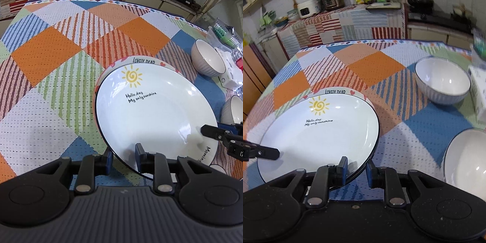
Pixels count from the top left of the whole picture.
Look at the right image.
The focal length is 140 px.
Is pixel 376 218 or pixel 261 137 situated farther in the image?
pixel 261 137

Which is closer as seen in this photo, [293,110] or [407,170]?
[407,170]

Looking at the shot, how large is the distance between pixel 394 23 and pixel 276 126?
1.162 m

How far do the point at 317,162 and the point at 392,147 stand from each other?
0.401 ft

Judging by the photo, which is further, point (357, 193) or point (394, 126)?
point (394, 126)

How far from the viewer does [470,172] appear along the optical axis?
0.156 m

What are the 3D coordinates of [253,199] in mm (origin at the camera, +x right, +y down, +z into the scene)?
(-53, 37, 43)

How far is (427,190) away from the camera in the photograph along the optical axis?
0.061 metres

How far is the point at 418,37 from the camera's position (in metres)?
0.974

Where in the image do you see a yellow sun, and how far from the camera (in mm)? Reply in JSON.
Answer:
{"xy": [319, 106], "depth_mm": 236}

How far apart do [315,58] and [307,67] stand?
5.6cm

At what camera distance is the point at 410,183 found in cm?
7.9

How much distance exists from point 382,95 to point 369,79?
2.62 inches

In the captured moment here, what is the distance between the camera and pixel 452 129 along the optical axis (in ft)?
0.734

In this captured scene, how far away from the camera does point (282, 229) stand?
32 millimetres

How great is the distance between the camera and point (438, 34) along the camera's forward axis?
883 mm

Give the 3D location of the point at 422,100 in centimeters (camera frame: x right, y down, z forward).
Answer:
(12.2, -4.5, 27.1)

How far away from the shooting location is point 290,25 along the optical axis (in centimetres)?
111.1
